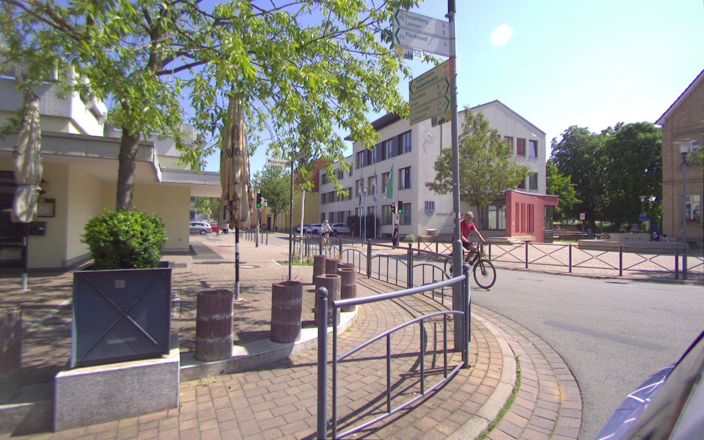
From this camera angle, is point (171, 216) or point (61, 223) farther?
point (171, 216)

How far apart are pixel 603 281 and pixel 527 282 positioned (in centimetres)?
302

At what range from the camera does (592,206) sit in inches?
1866

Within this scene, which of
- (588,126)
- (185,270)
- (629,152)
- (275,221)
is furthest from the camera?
(275,221)

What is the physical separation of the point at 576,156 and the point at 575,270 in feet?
134

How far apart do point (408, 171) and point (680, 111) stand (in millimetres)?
21550

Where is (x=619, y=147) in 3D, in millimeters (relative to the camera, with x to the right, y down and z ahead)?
(32168, -7780, 43090)

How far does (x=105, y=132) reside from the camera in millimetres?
14079

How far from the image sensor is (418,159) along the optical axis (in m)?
32.0

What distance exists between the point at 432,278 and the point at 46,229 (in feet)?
33.9

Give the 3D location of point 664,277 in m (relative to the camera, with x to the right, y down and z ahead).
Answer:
(10.72, 2.00, 12.31)

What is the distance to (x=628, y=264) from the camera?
1569 centimetres

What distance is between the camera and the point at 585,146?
46757mm

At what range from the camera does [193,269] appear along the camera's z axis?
9.58m

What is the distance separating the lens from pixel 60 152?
26.2 feet

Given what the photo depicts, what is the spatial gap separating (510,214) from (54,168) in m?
29.8

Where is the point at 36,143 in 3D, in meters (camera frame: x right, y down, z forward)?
(-6.67, -1.49, 7.82)

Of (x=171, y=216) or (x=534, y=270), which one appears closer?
(x=534, y=270)

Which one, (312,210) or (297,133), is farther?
(312,210)

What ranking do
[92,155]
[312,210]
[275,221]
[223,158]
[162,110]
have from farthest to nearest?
[275,221], [312,210], [92,155], [223,158], [162,110]

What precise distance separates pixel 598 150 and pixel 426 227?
29633 millimetres

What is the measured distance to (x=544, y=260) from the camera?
56.6ft

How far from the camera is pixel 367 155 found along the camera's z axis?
136 ft
